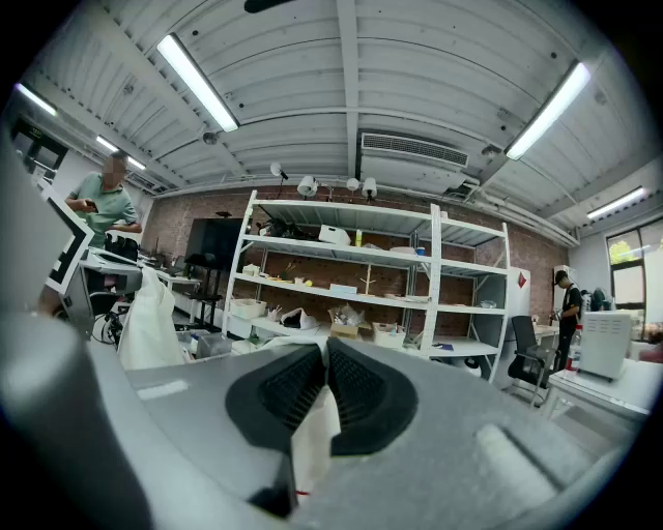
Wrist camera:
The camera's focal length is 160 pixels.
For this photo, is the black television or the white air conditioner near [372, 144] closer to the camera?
The white air conditioner.
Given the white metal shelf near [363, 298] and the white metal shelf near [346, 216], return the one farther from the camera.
The white metal shelf near [346, 216].
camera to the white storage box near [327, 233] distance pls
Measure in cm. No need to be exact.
143 cm.
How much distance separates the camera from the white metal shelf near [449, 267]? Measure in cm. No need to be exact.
138 cm.
